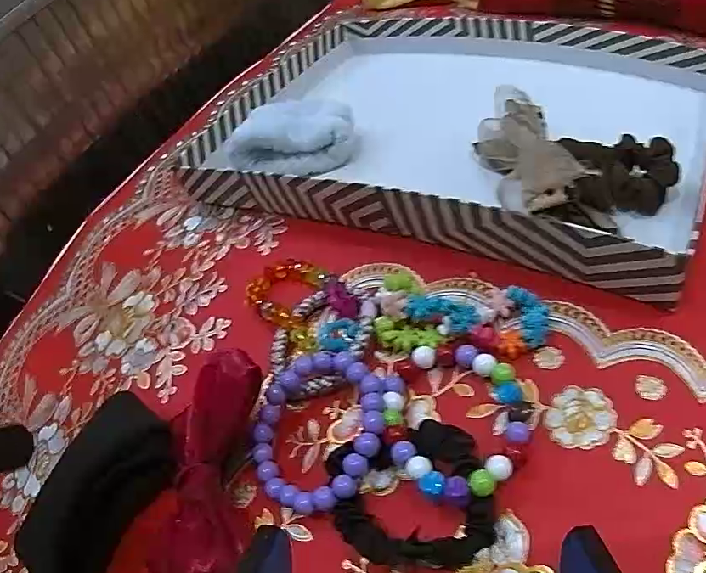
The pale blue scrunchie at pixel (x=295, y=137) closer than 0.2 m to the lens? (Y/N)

N.

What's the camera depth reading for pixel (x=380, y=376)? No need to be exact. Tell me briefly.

0.23 m or so.

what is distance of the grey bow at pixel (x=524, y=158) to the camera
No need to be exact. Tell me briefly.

0.24 m, roughly.

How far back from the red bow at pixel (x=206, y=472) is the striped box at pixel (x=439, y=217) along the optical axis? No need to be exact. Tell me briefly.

Estimated 0.04 m.

